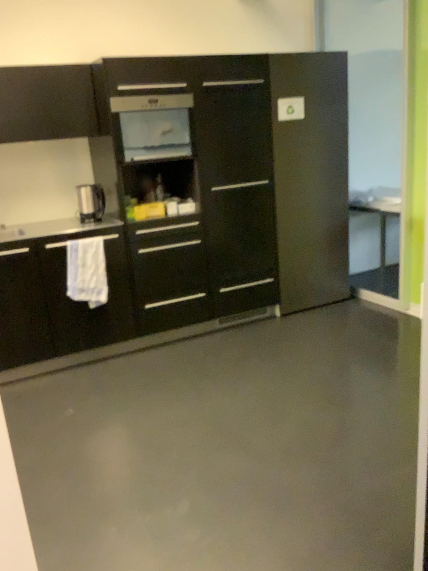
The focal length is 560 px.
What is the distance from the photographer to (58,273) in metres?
3.45

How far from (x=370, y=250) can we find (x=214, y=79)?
1864mm

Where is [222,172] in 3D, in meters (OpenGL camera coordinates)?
(0.06, 0.77, -3.82)

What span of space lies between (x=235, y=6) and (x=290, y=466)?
342 cm

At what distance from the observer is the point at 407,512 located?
204 cm

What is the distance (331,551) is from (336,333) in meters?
2.05

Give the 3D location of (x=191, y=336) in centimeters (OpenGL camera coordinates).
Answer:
(-16, -36, -395)

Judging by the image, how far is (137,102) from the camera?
3449 millimetres

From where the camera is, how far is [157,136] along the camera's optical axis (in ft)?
11.6

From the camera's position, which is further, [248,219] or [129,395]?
[248,219]

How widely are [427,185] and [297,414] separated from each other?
1.83 metres

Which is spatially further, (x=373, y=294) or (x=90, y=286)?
(x=373, y=294)

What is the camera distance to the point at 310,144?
160 inches

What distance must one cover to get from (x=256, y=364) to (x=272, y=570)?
1.65 metres

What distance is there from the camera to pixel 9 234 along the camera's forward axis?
3.62 metres

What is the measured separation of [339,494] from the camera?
218 centimetres

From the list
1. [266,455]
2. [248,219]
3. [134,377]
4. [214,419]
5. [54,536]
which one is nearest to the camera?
[54,536]

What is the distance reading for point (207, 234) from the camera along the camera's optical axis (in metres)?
3.87

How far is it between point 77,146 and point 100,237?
2.79 feet

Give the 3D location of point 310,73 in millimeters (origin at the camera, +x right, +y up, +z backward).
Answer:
(683, 1491, -3943)

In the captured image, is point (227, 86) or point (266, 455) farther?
point (227, 86)

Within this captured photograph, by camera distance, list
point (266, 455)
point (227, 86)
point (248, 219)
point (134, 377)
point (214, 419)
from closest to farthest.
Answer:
1. point (266, 455)
2. point (214, 419)
3. point (134, 377)
4. point (227, 86)
5. point (248, 219)

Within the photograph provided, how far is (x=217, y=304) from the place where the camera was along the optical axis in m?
4.05
